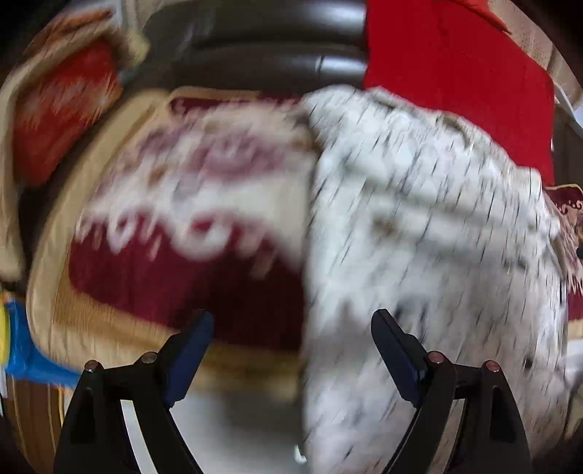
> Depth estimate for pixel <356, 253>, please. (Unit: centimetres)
Approx. 16.6 centimetres.
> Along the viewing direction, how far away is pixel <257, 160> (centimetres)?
Approx. 24.1 centimetres.
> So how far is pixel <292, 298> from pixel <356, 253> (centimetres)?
Approx. 6.0 centimetres.
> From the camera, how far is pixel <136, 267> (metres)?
Approx. 0.177 metres.
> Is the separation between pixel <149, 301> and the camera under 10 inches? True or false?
True.
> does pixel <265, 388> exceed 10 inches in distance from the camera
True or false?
False.
